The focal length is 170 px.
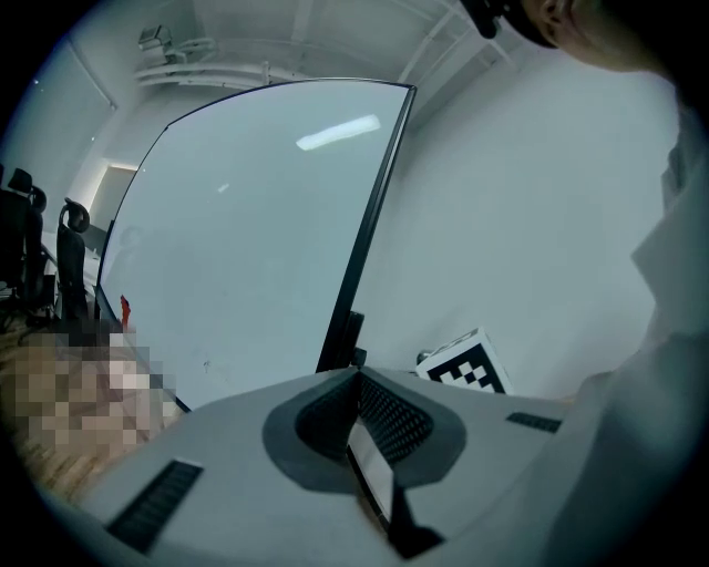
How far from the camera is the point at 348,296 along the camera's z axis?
0.749ft

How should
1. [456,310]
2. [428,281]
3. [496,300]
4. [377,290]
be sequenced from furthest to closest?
[377,290]
[428,281]
[456,310]
[496,300]

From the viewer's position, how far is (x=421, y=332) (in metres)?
0.89

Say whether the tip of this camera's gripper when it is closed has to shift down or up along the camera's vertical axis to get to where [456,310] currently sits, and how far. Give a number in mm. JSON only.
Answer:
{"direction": "down", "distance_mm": 81}

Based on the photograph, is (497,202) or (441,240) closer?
(497,202)

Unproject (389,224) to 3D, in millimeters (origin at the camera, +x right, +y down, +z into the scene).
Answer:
(324, -558, 1517)

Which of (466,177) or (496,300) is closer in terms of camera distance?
(496,300)

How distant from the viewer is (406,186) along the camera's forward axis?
4.697ft

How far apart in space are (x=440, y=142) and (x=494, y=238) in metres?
1.14

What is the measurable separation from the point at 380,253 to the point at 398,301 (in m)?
0.56

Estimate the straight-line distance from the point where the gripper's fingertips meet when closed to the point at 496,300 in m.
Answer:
0.75

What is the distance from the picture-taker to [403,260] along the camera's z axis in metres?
1.20

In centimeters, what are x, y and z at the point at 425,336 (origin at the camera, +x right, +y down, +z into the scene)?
(39.0, 29.3, 85.7)

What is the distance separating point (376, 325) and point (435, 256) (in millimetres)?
677

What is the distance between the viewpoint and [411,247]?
3.821 feet

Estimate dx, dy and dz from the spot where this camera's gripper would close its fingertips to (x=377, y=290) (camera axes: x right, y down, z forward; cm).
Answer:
(17.9, 1.2, 129.1)

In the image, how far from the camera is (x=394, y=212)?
4.886 feet

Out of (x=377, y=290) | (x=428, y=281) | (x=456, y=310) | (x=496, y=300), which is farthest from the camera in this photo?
(x=377, y=290)

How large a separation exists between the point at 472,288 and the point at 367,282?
99.0 centimetres

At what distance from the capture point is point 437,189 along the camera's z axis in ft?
3.47

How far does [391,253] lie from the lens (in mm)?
1366

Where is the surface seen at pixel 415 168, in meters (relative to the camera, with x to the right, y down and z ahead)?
(0.573, -1.079, 1.347)

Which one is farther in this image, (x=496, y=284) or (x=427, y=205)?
(x=427, y=205)

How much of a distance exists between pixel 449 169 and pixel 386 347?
53.32 inches

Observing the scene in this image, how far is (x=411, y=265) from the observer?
1118mm

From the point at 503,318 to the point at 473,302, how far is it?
0.508ft
